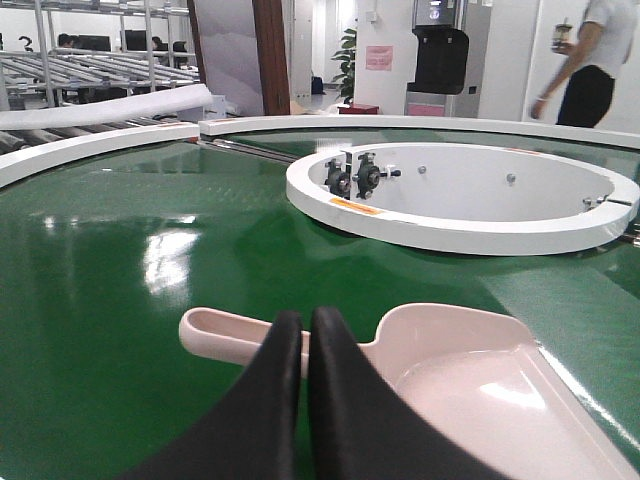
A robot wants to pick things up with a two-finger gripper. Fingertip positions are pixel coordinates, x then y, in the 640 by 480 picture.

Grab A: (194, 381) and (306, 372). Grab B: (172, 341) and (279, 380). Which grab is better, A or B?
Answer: B

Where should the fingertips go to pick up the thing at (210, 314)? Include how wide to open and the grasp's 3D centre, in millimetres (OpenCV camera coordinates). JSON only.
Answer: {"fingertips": [[168, 365], [278, 357]], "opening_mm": 66, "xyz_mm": [-49, 87, 302]}

